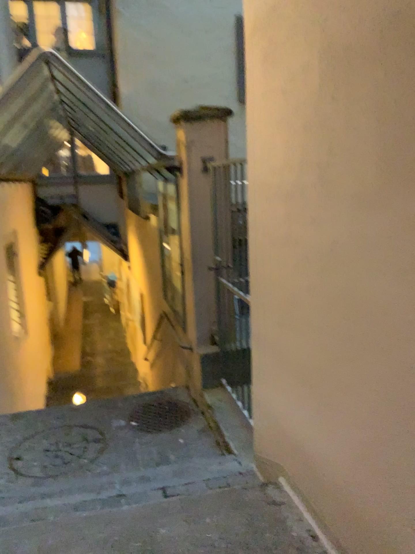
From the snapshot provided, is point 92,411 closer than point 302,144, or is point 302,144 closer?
point 302,144

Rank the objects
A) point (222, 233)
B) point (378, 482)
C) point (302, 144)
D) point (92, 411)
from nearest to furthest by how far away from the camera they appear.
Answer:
point (378, 482) < point (302, 144) < point (222, 233) < point (92, 411)

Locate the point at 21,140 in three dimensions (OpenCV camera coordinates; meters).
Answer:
(-1.60, -1.13, 3.99)

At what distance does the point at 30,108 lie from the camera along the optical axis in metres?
3.75

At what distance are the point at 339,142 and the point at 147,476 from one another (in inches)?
81.9

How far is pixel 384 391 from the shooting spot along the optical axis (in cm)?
122

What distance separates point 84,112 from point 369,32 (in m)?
3.36

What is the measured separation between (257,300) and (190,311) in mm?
1527

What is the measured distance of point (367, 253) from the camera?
1.24 m

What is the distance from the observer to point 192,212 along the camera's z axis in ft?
11.8

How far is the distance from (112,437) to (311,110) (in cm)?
282

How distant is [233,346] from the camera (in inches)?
131

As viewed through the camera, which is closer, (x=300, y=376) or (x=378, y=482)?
(x=378, y=482)

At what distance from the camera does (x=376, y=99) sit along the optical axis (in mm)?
1156

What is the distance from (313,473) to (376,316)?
0.83m

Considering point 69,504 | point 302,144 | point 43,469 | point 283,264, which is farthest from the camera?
point 43,469

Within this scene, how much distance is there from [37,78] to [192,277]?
1.91 metres

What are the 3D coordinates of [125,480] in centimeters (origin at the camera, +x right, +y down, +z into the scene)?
(-45, 116, 256)

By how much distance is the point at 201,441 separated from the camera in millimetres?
3195

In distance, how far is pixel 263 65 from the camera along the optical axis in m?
1.86

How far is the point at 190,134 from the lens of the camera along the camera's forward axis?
3.52 metres

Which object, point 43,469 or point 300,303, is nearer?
point 300,303

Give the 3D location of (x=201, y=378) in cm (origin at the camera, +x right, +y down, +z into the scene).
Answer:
(-4, 86, 368)
